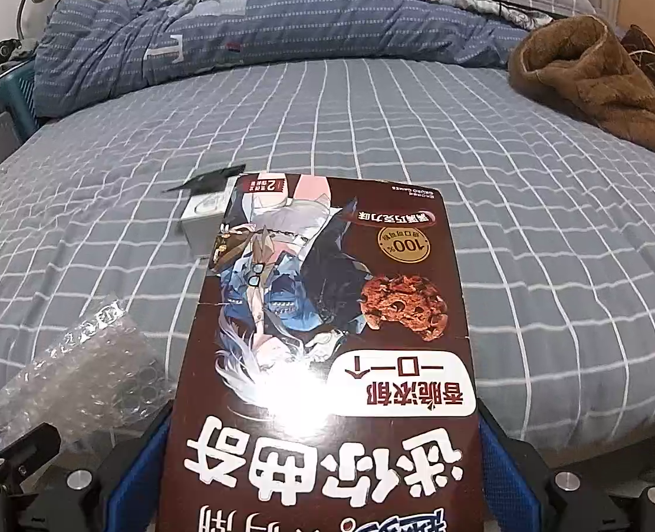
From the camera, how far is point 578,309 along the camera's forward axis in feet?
0.771

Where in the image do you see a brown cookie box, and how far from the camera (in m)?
(324, 372), 0.100 m

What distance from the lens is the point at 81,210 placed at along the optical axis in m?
0.386

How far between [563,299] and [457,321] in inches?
7.67

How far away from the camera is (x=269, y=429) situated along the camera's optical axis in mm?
89

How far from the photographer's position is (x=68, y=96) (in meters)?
0.797

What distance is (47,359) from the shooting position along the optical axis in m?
0.151

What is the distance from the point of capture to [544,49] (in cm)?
55.9

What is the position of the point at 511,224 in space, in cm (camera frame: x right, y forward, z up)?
(17.1, 30.9, 4.3)

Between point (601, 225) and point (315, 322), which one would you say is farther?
point (601, 225)

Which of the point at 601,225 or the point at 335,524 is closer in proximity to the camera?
the point at 335,524

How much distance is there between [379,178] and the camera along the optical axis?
0.370 meters

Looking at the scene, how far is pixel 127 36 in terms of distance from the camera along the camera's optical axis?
79.5cm

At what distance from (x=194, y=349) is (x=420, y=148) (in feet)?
1.262

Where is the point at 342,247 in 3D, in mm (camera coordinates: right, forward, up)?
(5, 128, 7)

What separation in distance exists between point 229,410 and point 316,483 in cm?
3.1

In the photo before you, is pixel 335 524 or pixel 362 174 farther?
pixel 362 174
